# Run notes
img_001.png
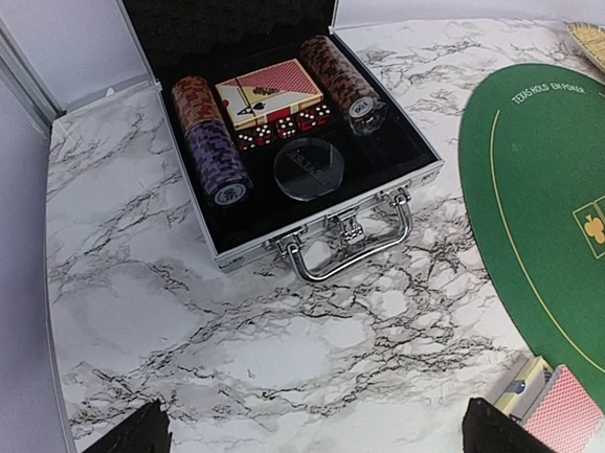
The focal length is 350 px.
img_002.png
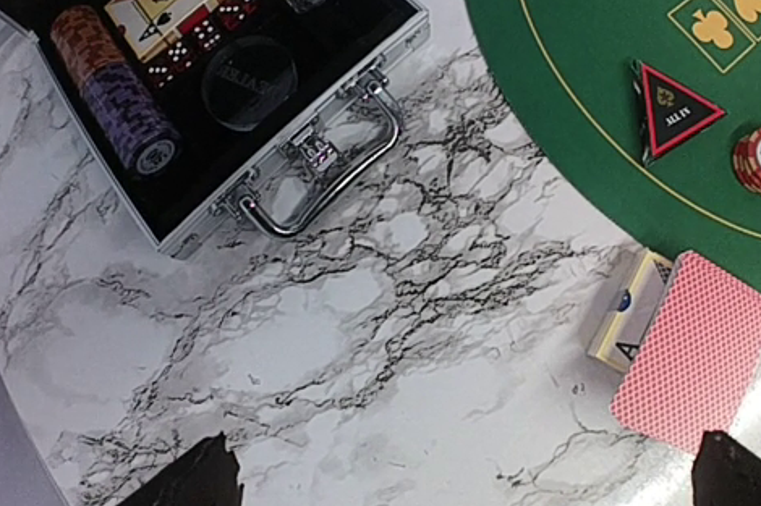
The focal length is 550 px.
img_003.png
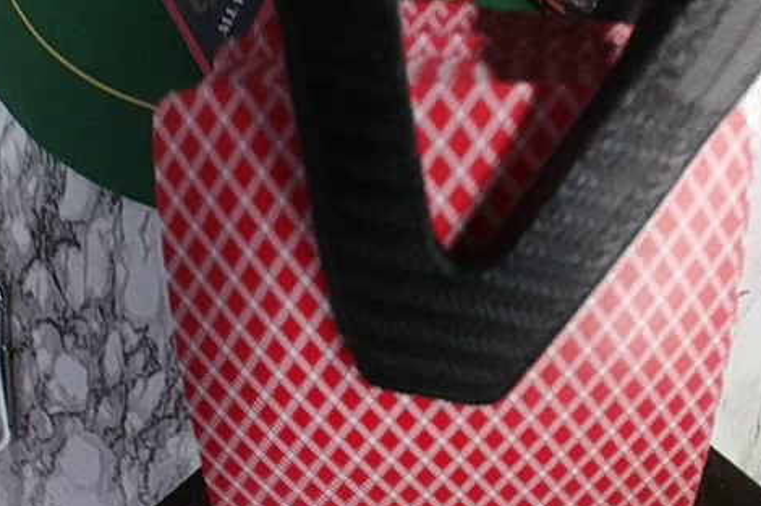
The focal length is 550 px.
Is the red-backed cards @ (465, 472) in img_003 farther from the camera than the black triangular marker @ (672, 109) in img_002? No
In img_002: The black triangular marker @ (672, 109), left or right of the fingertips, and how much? Right: 12.8 cm
